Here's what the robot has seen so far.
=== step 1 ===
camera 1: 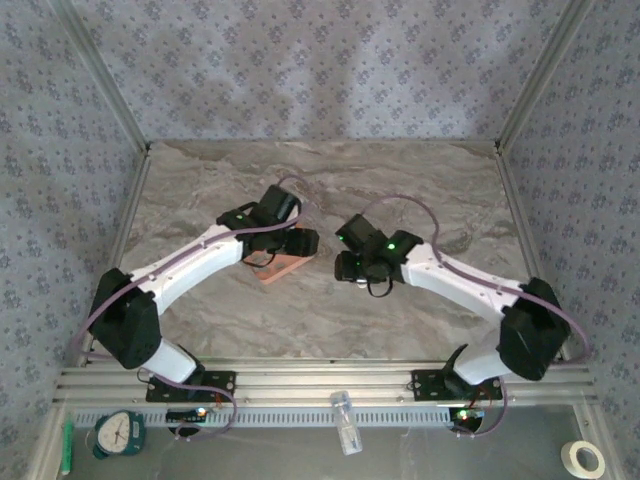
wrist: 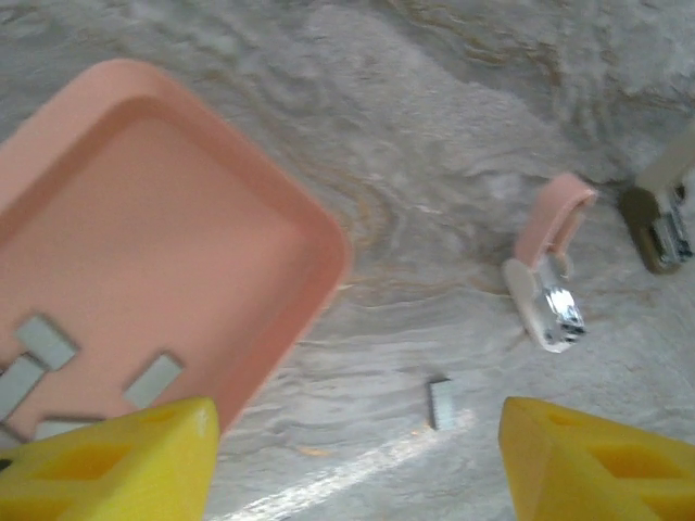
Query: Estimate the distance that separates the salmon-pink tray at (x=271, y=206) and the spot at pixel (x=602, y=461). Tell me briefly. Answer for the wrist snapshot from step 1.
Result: Just about 18.3 cm.
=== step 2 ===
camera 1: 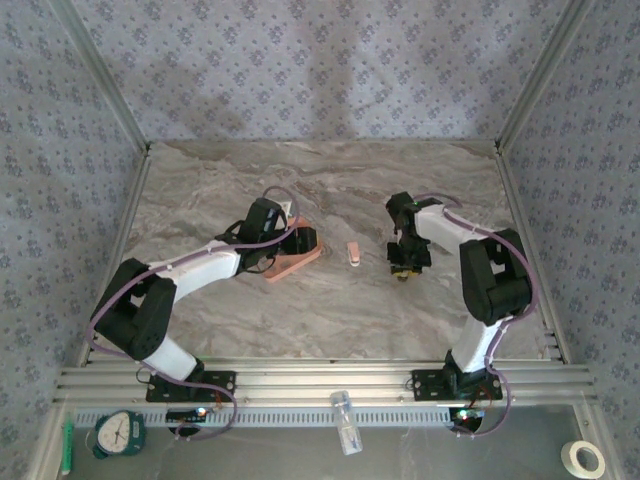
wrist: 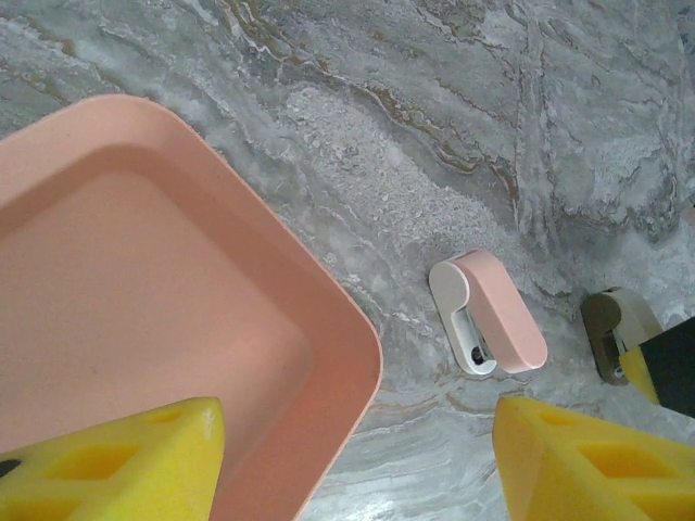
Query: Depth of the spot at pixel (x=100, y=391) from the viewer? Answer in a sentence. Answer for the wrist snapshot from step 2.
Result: It's 14.5 cm away.
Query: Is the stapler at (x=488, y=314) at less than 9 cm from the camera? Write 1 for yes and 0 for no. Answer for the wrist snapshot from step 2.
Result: 0
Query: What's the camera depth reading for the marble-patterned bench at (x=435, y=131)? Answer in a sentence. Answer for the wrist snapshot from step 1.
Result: The depth is 24.9 cm.
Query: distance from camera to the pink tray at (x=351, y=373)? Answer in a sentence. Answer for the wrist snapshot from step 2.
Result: The pink tray at (x=351, y=373) sits about 16.5 cm away.
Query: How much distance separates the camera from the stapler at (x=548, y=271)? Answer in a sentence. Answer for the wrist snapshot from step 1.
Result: It's roughly 23.9 cm from the lens.
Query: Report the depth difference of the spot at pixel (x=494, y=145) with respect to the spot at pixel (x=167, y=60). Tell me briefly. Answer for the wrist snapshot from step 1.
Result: Around 4.7 cm deeper.
